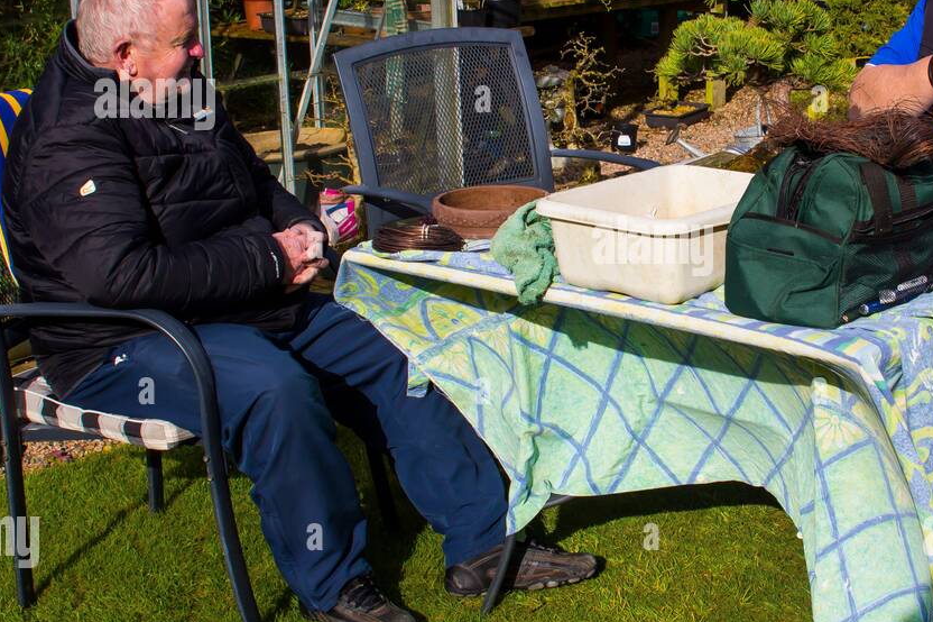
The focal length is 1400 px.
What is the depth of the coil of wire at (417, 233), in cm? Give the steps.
Opposite edges: (371, 242), (464, 240)
True size: about 19.0 cm
Apparent size = sqrt((464 - 371)^2 + (242 - 240)^2) = 93 px
Depth = focal length * true size / apparent size = 1400 * 19.0 / 93 = 286.0 cm
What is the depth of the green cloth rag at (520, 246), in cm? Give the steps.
Opposite edges: (507, 218), (549, 288)
True size: about 15.1 cm
Apparent size = sqrt((549 - 507)^2 + (288 - 218)^2) = 82 px
Depth = focal length * true size / apparent size = 1400 * 15.1 / 82 = 257.8 cm
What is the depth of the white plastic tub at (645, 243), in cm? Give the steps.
Opposite edges: (535, 206), (736, 206)
True size: about 35.5 cm
Apparent size = 736 - 535 = 201 px
Depth = focal length * true size / apparent size = 1400 * 35.5 / 201 = 247.3 cm
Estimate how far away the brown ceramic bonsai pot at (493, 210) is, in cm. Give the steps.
Opposite edges: (430, 209), (546, 195)
True size: about 24.7 cm
Apparent size = sqrt((546 - 430)^2 + (209 - 195)^2) = 117 px
Depth = focal length * true size / apparent size = 1400 * 24.7 / 117 = 295.6 cm
